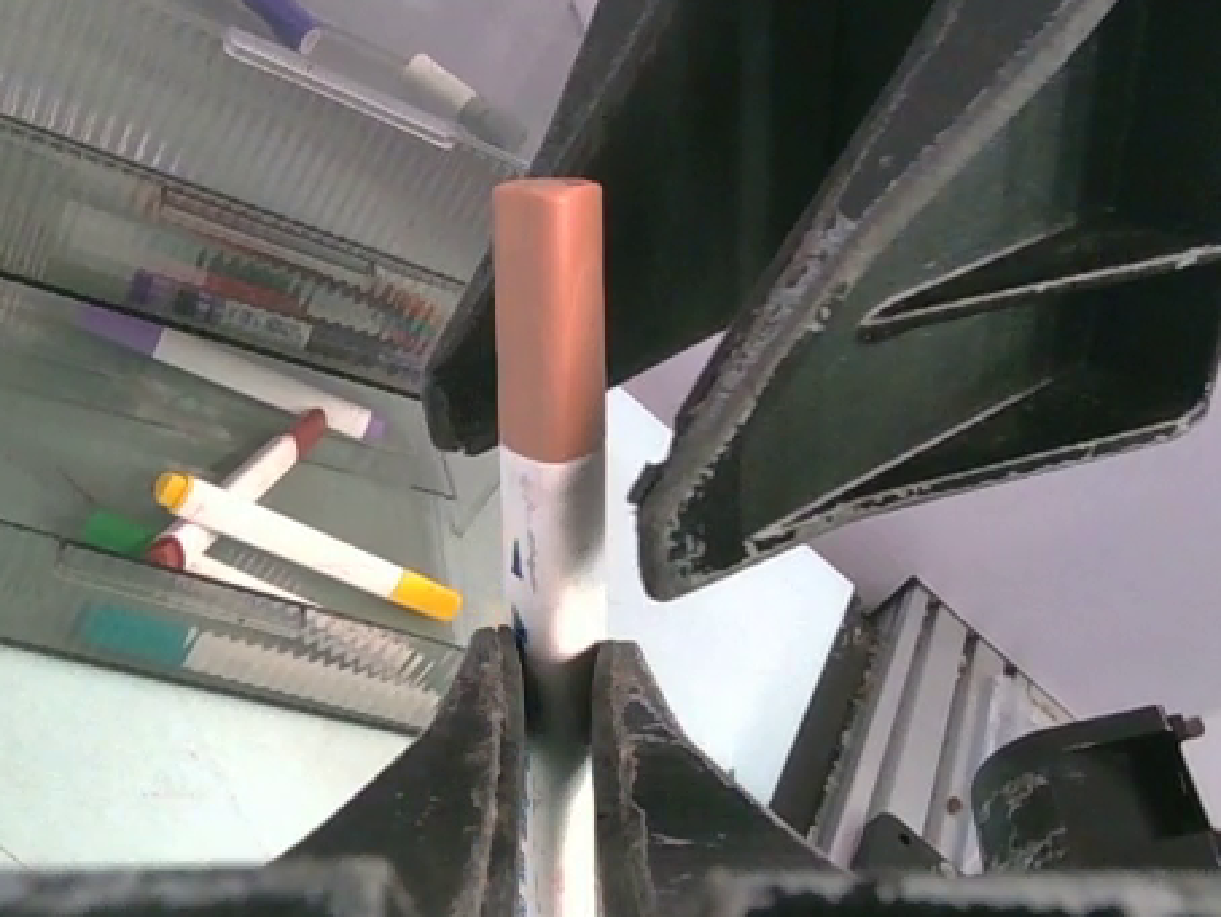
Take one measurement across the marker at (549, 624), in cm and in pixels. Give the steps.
Actual span: about 1.1 cm
Edges: (514, 625), (605, 623)
Apparent span = sqrt((605 - 514)^2 + (625 - 623)^2) = 91 px
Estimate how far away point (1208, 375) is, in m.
0.144
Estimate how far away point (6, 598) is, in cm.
31.8
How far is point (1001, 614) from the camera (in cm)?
68.1
